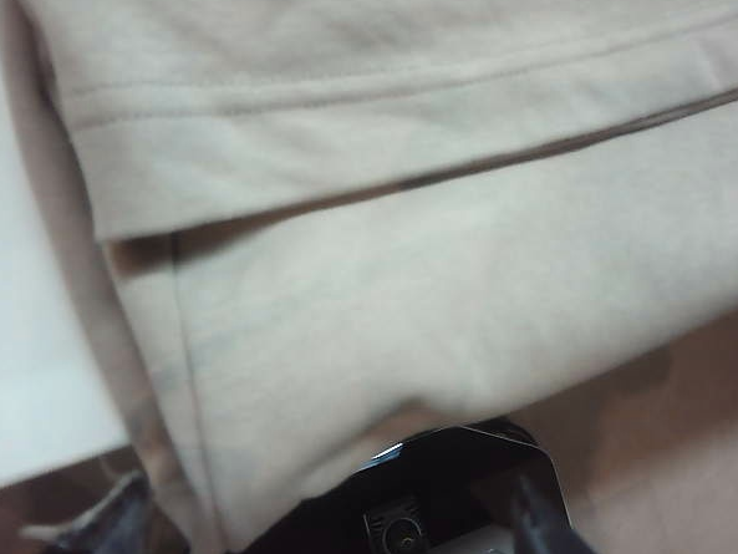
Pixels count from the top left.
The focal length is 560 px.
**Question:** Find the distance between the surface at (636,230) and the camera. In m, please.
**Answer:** It's about 0.148 meters away.

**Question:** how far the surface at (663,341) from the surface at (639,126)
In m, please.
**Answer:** About 0.058 meters.

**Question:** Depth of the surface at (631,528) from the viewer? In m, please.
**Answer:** About 0.915 meters from the camera.

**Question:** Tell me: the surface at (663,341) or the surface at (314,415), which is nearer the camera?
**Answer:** The surface at (314,415), it seems.

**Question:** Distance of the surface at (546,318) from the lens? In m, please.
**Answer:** That's 0.133 meters.

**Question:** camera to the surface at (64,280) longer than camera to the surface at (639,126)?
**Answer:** No.

